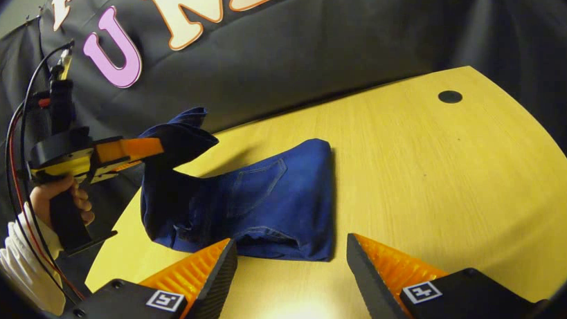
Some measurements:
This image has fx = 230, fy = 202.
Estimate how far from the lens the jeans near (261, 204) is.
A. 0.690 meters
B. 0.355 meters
B.
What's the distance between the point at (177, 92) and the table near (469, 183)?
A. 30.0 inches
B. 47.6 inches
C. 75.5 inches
A.
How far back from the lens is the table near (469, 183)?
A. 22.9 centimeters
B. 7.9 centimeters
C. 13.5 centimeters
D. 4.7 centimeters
A.
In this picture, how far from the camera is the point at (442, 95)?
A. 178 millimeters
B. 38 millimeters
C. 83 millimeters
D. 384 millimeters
D.
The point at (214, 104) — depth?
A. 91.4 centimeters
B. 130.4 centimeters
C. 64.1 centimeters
C.
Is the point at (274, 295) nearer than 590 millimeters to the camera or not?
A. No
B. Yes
B.
